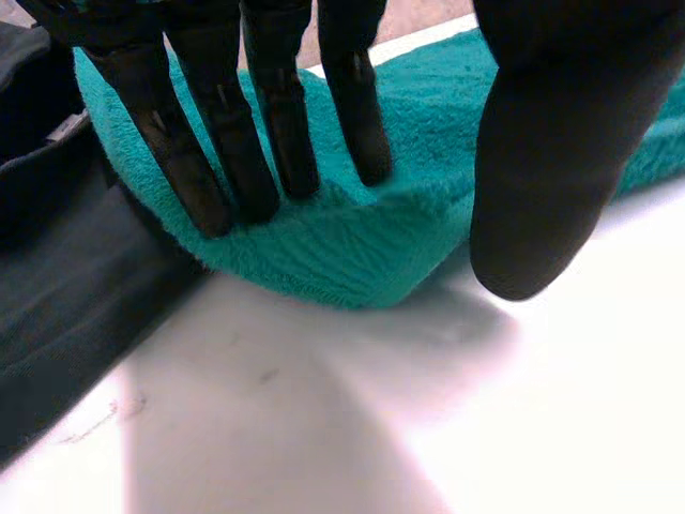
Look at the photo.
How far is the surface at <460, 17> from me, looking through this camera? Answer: 32.3 inches
